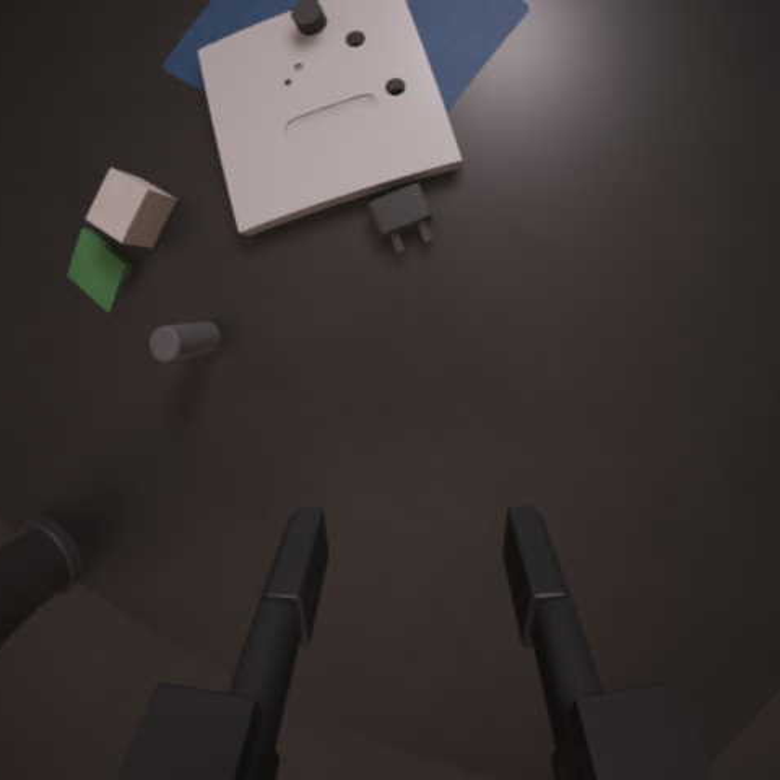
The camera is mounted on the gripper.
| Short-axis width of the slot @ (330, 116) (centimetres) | 1.9 |
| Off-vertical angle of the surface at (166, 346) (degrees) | 90 |
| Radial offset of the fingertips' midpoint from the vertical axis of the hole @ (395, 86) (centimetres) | 23.7 |
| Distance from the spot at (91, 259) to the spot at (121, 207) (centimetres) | 8.3 |
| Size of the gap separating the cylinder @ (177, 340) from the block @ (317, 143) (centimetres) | 7.9 |
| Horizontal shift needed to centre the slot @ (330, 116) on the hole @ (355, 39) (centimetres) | 7.1 |
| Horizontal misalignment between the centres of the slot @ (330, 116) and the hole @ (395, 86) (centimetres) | 5.4 |
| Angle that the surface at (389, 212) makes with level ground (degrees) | 0 |
